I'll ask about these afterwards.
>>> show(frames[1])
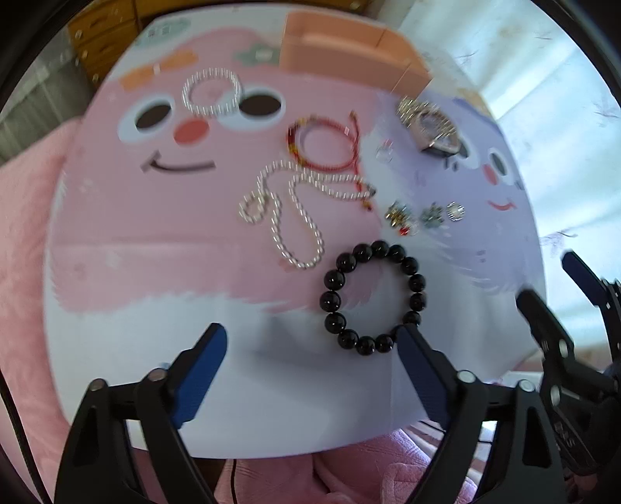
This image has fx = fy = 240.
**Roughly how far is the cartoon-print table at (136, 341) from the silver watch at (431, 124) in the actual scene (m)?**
A string stretched from the cartoon-print table at (136, 341) to the silver watch at (431, 124) would measure 0.374m.

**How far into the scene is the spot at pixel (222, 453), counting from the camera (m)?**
The spot at pixel (222, 453) sits 0.138m from the camera.

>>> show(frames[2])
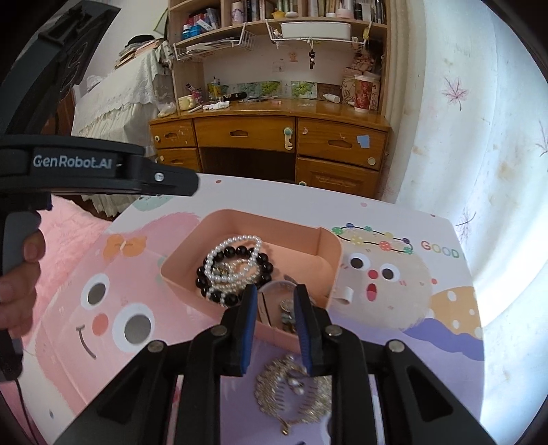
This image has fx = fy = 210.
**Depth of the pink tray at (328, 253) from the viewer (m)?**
The z-distance from the camera to the pink tray at (328, 253) is 0.249m.

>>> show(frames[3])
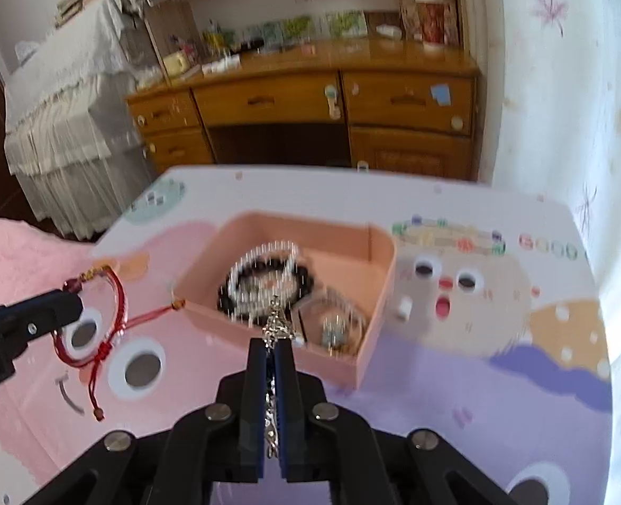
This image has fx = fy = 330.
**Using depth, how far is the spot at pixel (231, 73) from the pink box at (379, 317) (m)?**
The real-world distance between the spot at pixel (231, 73) and the pink box at (379, 317) is approximately 0.861m.

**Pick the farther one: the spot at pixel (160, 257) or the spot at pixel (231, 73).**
When the spot at pixel (160, 257) and the spot at pixel (231, 73) are compared by camera distance, the farther is the spot at pixel (231, 73).

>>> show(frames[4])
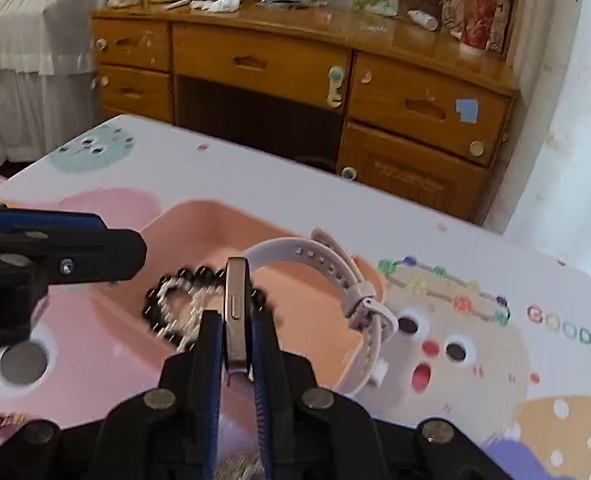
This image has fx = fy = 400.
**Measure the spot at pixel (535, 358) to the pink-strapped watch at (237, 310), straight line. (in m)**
The straight-line distance between the spot at pixel (535, 358) and the pink-strapped watch at (237, 310) is 0.282m.

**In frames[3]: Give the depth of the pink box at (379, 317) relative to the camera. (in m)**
The pink box at (379, 317) has a depth from the camera of 0.238m.

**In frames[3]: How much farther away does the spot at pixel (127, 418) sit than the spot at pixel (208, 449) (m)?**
The offset in depth of the spot at pixel (127, 418) relative to the spot at pixel (208, 449) is 0.165m.

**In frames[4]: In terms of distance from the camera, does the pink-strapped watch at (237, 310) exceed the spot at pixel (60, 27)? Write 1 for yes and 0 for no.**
0

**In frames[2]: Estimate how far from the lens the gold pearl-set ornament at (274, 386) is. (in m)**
The range from the camera to the gold pearl-set ornament at (274, 386) is 0.153m.

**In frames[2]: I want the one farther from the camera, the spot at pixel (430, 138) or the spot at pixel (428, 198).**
In terms of distance to the camera, between the spot at pixel (430, 138) and the spot at pixel (428, 198) the larger belongs to the spot at pixel (428, 198).

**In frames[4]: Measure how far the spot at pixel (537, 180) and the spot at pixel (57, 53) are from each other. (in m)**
A straight line from the spot at pixel (537, 180) to the spot at pixel (57, 53) would be 1.347m long.

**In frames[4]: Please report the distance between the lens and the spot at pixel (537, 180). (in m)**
Relative to the camera, the spot at pixel (537, 180) sits at a depth of 0.424m.

